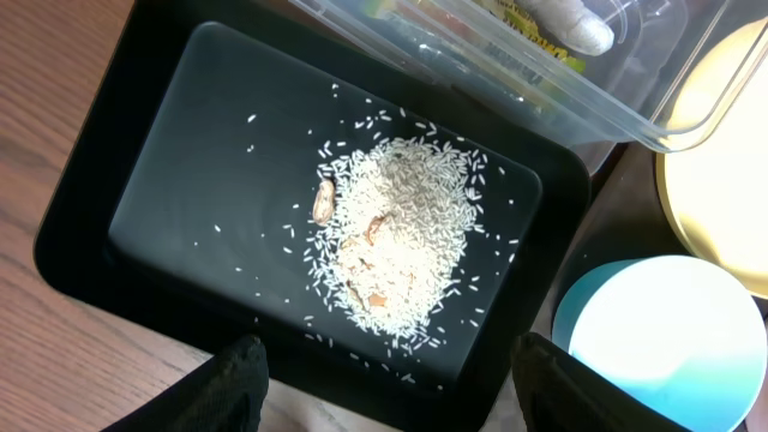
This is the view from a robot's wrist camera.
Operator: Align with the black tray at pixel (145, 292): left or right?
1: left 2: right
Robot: 1: left
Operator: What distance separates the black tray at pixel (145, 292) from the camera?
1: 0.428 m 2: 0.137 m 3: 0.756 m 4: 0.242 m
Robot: 4: 0.242 m
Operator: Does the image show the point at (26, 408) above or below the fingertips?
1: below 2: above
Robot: 1: below
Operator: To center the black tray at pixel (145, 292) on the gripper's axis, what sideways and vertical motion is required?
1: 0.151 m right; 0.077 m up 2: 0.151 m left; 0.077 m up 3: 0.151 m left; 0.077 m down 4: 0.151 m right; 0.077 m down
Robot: 3: 0.151 m left; 0.077 m down
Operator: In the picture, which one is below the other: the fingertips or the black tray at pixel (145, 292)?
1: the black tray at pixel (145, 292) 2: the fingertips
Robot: 2: the fingertips
